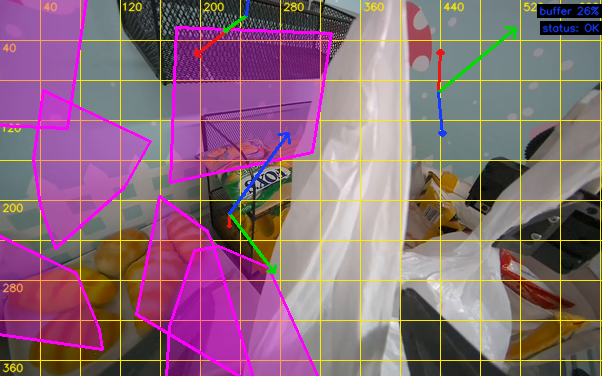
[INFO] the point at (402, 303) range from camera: 9.2 cm.
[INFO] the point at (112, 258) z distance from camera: 34.9 cm.
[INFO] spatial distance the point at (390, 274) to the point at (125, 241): 45.3 cm.
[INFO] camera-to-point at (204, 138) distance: 37.0 cm.
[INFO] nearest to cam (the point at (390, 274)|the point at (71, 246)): The point at (390, 274).
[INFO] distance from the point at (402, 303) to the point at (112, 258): 44.9 cm.
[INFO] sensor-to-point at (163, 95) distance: 36.8 cm.
